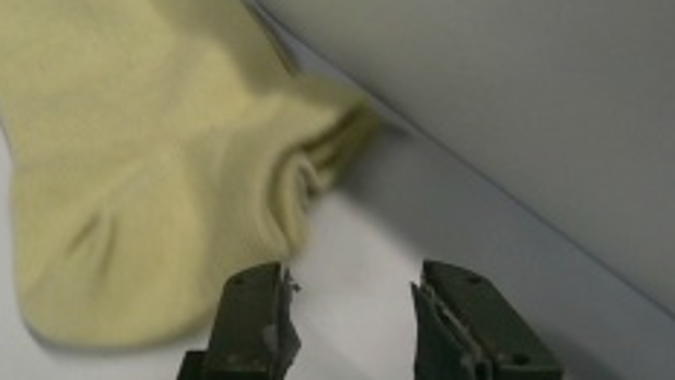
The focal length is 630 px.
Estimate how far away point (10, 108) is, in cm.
18.7
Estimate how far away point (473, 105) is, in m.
0.141
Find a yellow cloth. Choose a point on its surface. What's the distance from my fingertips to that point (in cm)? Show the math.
Where the fingertips would meet: pixel (347, 314), depth: about 11.2 cm
Yellow cloth: pixel (178, 140), depth: about 17.5 cm
Ahead = object depth - fingertip depth = 17.5 - 11.2 = 6.3 cm
Right of the fingertips: about -4.2 cm
Down from the fingertips: about -4.4 cm
Distance = sqrt(ahead^2 + right^2 + down^2) = sqrt(6.3^2 + (-4.2)^2 + (-4.4)^2) = 8.8 cm
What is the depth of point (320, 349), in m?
0.142
